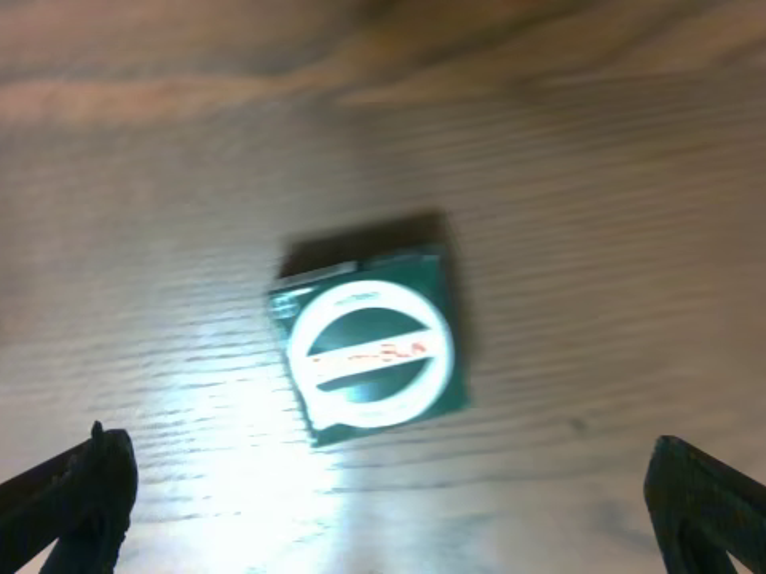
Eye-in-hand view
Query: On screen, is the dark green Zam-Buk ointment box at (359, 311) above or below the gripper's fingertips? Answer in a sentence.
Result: In the picture, the dark green Zam-Buk ointment box at (359, 311) is above the gripper's fingertips.
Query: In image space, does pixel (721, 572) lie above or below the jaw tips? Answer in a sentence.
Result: Pixel (721, 572) appears below the jaw tips in the camera image.
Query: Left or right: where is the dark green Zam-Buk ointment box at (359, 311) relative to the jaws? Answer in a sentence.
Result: Aligning the TCP with the dark green Zam-Buk ointment box at (359, 311) requires a shift to the left.
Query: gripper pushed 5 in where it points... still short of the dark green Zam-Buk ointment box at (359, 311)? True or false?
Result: False
